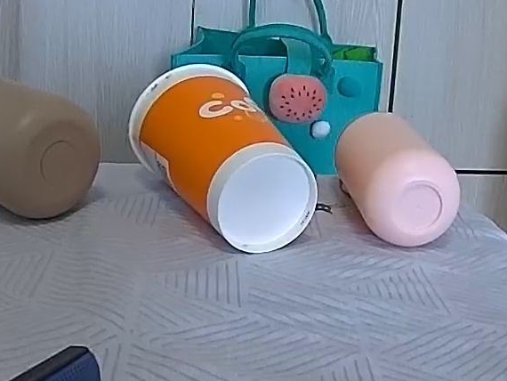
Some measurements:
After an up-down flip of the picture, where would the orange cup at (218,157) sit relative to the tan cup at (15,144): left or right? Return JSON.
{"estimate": "right"}
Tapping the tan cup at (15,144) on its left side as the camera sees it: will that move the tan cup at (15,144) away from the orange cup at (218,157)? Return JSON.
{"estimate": "no"}
